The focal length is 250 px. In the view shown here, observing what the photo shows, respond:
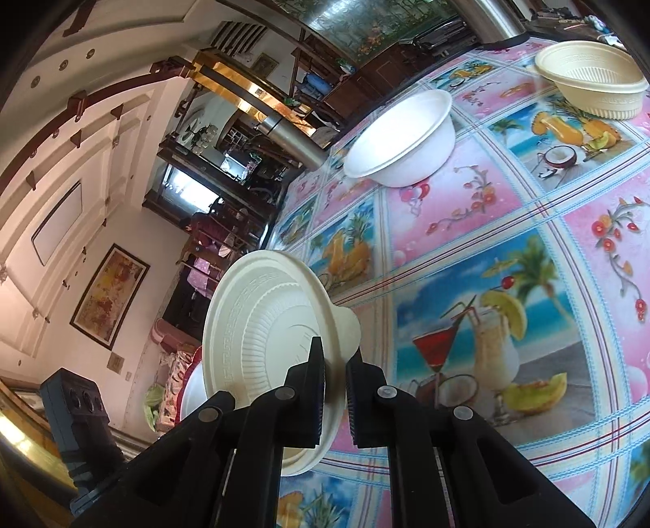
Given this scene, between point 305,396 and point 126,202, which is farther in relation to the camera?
point 126,202

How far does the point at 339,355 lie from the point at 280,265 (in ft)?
0.209

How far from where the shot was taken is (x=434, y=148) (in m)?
0.190

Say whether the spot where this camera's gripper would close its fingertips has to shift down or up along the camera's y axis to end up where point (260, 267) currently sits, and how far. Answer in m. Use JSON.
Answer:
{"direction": "up", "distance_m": 0.044}

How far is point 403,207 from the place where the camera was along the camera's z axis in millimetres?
241

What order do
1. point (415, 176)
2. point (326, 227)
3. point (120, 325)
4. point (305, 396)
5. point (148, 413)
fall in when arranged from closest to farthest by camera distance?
1. point (305, 396)
2. point (415, 176)
3. point (326, 227)
4. point (148, 413)
5. point (120, 325)

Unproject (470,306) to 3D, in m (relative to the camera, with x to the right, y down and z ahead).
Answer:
(0.088, 0.017, 0.141)

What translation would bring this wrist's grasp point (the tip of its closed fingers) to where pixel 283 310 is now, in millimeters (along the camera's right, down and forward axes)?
(-37, -13, 56)

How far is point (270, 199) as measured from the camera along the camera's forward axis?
184.44 inches

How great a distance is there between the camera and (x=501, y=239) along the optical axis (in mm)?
142

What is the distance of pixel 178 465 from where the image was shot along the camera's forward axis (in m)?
0.045

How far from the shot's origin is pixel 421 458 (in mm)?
47

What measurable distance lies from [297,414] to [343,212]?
302 mm

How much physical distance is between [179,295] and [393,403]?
462.8cm

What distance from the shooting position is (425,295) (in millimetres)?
173

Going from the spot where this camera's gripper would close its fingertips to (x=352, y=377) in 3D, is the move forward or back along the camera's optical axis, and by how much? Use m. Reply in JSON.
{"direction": "back", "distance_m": 0.042}

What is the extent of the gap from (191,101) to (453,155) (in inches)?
168.61

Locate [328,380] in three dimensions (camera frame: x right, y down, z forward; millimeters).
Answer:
(-1, 43, 100)

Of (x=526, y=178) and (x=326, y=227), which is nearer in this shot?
(x=526, y=178)

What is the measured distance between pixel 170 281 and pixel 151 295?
49.5 cm

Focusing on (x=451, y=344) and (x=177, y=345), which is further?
(x=177, y=345)

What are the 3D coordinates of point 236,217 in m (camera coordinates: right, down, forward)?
(-1.310, -0.851, 3.191)

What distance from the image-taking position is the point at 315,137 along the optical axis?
1720 millimetres

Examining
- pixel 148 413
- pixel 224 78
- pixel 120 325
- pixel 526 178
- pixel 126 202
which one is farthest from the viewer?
pixel 126 202

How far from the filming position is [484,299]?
0.136 metres

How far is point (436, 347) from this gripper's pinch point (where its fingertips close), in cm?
6.9

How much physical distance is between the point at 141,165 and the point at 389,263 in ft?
16.606
